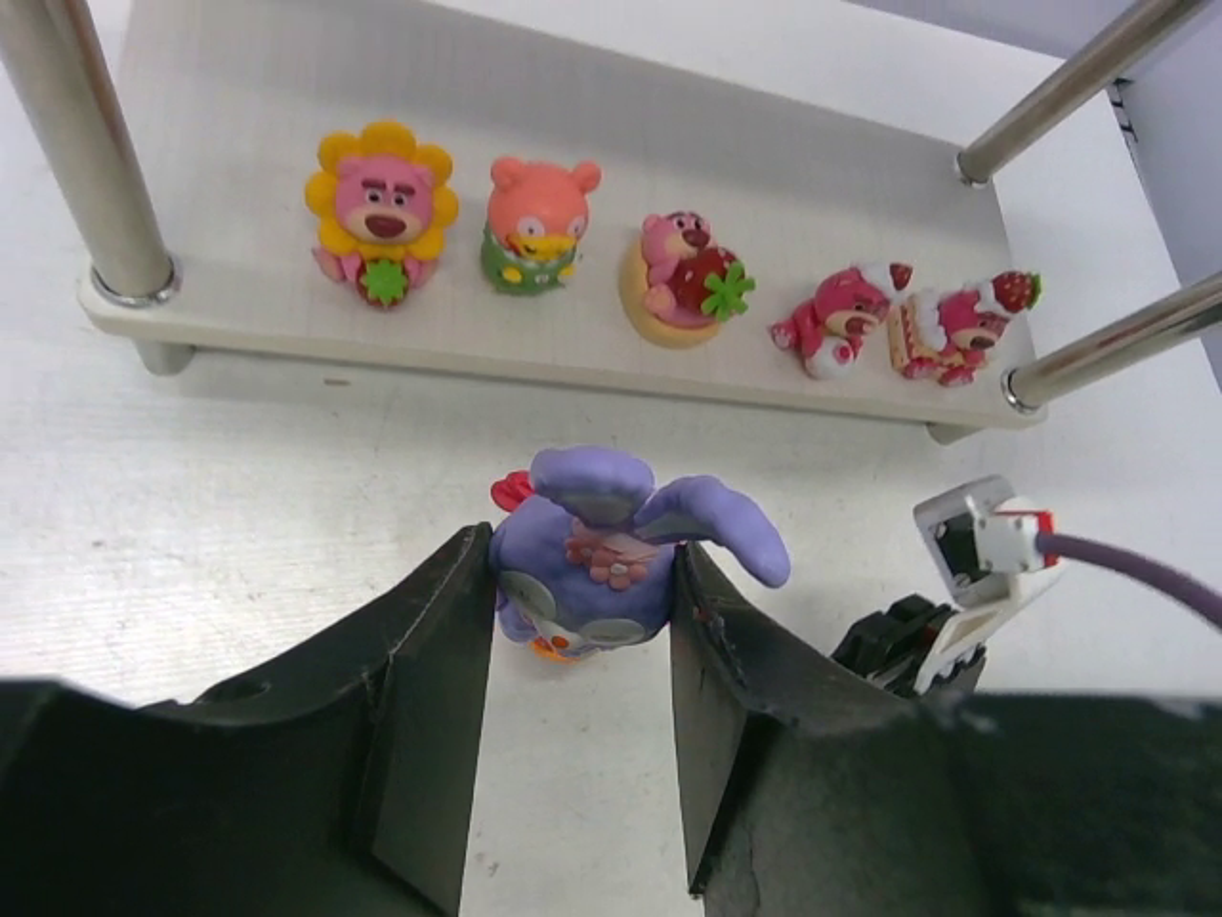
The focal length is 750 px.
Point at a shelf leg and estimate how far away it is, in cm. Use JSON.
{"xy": [52, 58], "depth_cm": 18.4}
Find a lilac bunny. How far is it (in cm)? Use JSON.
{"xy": [583, 553], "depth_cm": 12.7}
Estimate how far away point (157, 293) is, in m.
0.288
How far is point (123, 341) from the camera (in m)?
0.341
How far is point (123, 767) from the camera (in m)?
0.040
